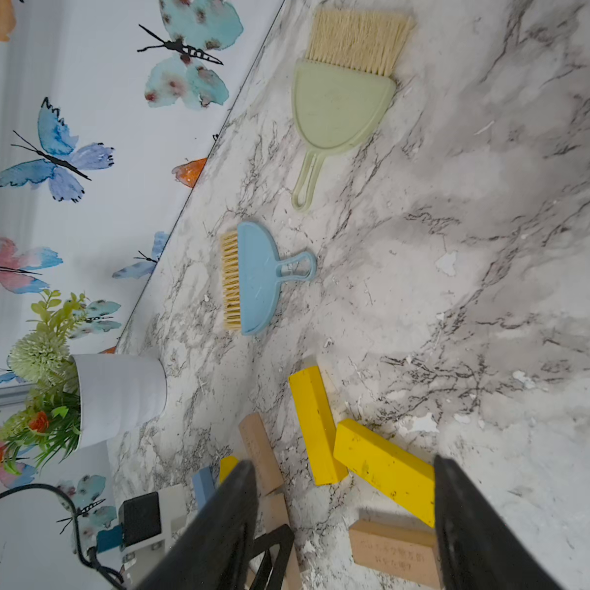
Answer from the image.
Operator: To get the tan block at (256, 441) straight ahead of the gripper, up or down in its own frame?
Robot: down
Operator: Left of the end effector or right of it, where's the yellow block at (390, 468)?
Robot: right
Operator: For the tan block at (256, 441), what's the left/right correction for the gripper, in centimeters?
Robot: 8.6 centimeters left
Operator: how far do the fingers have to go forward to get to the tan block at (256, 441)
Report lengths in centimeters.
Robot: 18.3 centimeters
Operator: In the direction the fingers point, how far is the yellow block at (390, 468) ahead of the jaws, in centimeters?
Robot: 9.9 centimeters
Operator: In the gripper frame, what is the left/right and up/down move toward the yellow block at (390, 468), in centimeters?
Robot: 3.8 centimeters right / 12.4 centimeters down
